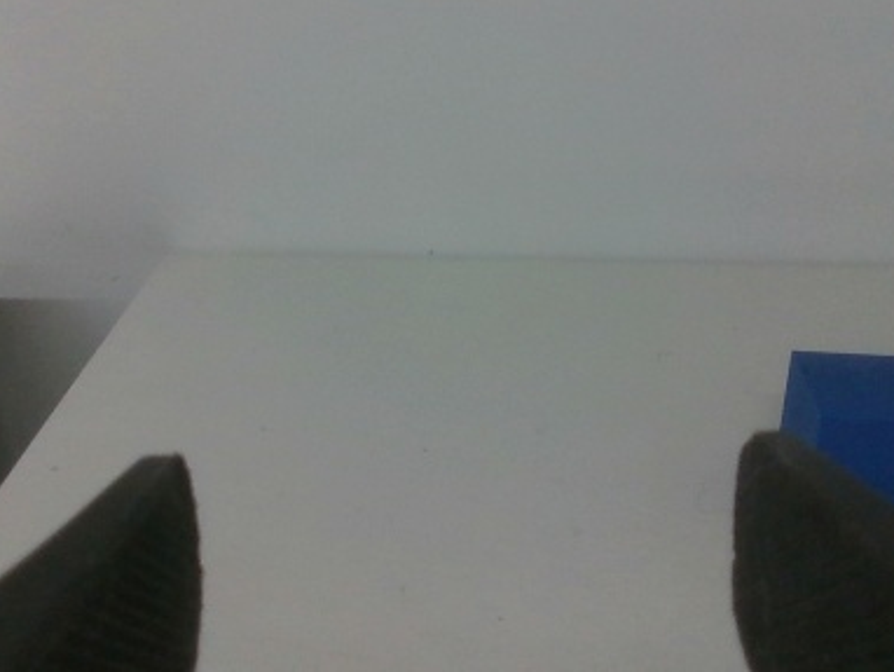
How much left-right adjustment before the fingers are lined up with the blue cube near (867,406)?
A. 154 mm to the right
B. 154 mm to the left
A
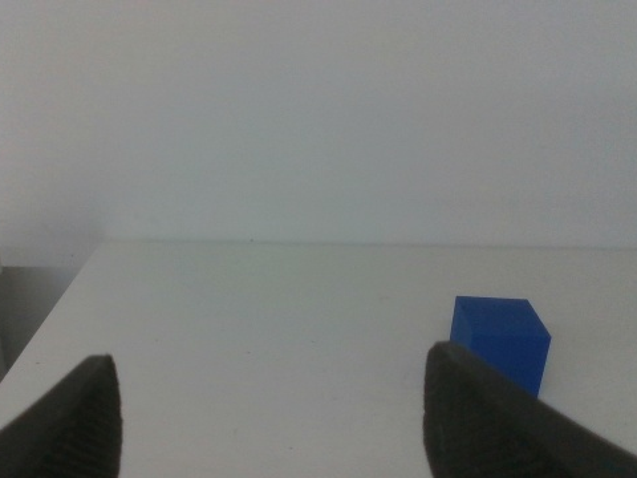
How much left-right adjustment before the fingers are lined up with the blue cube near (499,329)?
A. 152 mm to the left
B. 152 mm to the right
B
